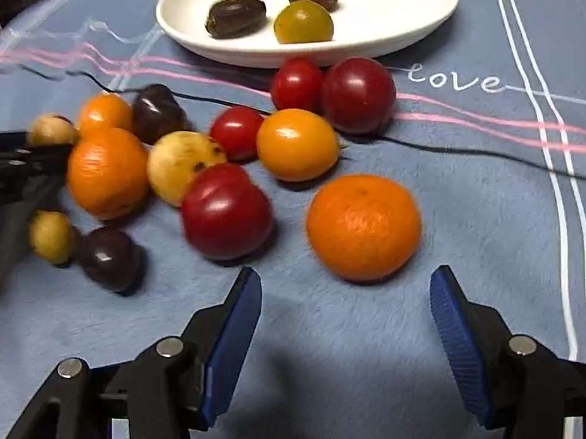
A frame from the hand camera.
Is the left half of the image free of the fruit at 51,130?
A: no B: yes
A
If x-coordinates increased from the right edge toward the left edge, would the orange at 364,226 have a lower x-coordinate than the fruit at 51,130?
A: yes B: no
A
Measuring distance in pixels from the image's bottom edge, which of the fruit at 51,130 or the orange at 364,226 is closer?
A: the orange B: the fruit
A
